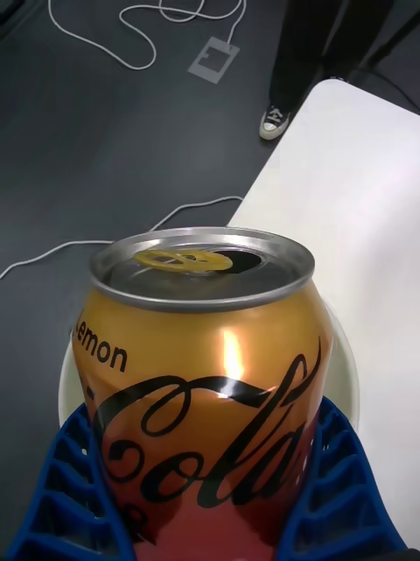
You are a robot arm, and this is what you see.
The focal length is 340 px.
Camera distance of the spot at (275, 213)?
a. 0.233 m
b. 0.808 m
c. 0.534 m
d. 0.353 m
c
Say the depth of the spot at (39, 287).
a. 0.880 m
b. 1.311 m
b
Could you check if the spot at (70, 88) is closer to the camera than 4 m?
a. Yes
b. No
a
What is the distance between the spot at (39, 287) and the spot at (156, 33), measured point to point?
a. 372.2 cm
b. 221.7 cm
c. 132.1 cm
c
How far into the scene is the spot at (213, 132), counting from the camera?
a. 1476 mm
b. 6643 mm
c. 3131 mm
a
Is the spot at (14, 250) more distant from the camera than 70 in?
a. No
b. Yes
a
